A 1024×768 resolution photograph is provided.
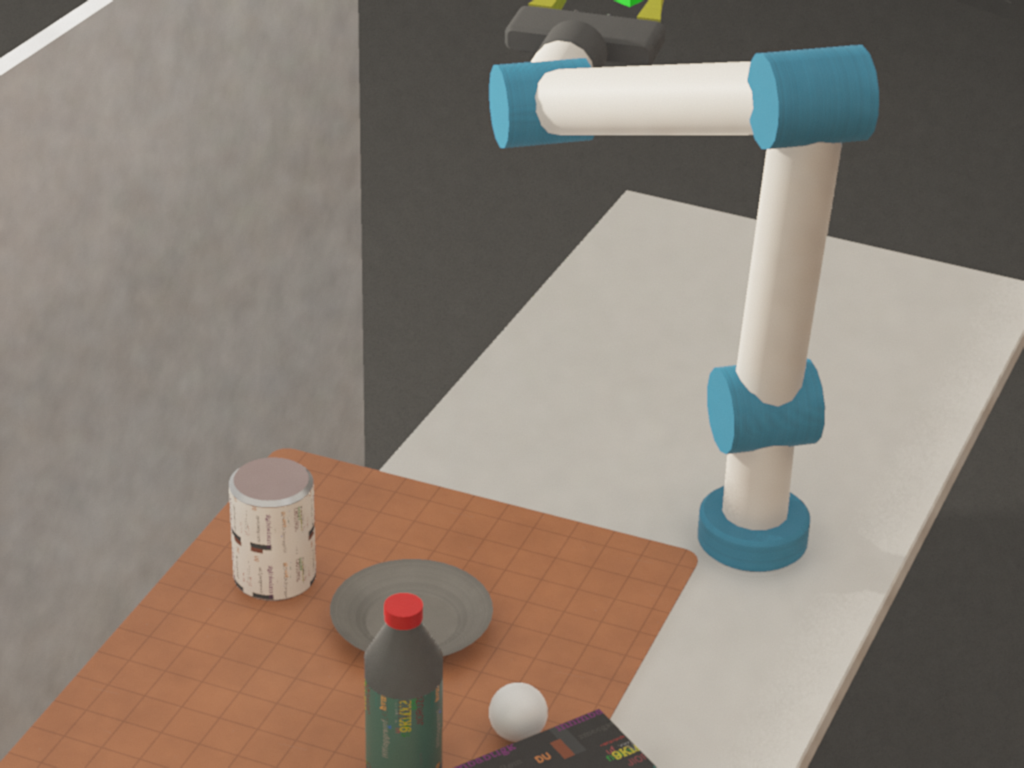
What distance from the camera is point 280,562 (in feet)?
6.812

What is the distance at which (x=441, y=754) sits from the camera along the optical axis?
1.902 m

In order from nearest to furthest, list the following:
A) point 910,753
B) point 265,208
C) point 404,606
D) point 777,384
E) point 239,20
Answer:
point 404,606
point 777,384
point 239,20
point 265,208
point 910,753

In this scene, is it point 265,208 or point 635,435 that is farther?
point 265,208

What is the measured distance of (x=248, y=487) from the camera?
6.757 ft

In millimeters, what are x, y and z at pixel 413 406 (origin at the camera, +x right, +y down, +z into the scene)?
(-148, 34, 3555)

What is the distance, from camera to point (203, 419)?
8.890 feet

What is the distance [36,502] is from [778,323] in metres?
0.831

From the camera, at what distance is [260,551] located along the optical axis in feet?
6.789

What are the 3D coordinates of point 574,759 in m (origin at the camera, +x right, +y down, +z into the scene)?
(0.050, 0.299, 1.880)

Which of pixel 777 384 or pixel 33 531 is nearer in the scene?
pixel 777 384

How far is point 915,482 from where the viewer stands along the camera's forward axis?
2.285 m

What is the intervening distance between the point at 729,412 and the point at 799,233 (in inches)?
7.80

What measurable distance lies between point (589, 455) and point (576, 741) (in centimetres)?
46.8

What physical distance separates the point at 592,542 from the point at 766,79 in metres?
0.509

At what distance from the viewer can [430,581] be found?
2.115m

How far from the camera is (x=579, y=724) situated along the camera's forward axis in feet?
6.286
